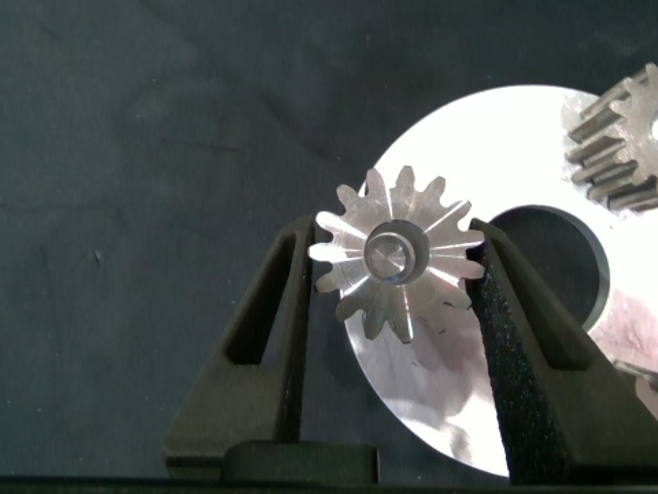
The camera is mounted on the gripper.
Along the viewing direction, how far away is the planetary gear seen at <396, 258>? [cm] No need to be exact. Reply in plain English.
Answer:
The planetary gear seen at <396, 258> sits 10 cm from the camera.
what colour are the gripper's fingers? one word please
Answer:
black
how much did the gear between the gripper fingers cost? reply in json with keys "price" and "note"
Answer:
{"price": null, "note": "can't tell the price from a photo"}
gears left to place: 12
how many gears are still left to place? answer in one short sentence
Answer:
there are 12 gears left to place.
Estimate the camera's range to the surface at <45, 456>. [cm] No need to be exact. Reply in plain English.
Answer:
The distance between the camera and the surface at <45, 456> comes out to 17 cm.
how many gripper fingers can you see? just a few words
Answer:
two fingers
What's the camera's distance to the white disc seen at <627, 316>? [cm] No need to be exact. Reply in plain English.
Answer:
Seen from the camera, the white disc seen at <627, 316> lies at a depth of 15 cm.
